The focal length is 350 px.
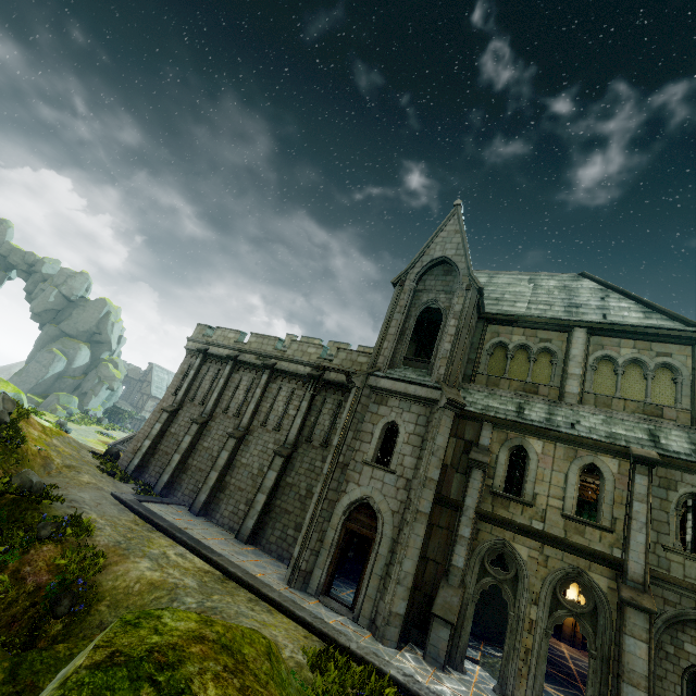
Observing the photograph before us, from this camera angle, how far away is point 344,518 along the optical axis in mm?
13781

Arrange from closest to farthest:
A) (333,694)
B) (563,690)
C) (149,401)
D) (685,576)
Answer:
(333,694) → (685,576) → (563,690) → (149,401)

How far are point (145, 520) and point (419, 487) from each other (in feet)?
37.9

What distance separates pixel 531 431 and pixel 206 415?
1790 centimetres

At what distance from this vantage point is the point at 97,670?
2.00m

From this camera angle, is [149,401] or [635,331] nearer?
[635,331]

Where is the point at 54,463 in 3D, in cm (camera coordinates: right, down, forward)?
(-1396, 552, 1658)

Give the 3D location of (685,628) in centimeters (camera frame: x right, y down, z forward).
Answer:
(966, 801, 995)

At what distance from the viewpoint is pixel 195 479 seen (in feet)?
65.0

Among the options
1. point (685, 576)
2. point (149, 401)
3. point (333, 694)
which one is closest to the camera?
point (333, 694)

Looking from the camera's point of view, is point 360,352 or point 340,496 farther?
point 360,352

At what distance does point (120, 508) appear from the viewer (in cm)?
1505

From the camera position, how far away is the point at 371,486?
45.6 feet

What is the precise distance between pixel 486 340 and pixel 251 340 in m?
14.5

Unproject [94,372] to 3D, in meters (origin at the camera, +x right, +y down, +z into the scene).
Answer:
(-41.41, 3.99, 56.75)

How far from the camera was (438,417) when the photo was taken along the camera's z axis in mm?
13812

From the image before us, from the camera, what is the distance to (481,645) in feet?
44.7

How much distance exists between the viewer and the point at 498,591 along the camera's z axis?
14961mm

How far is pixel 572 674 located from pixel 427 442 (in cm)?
1259

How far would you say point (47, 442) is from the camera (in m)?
18.0

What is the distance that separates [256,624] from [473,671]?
7945mm

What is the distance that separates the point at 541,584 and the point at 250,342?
19.2 meters

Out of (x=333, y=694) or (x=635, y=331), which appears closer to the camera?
(x=333, y=694)
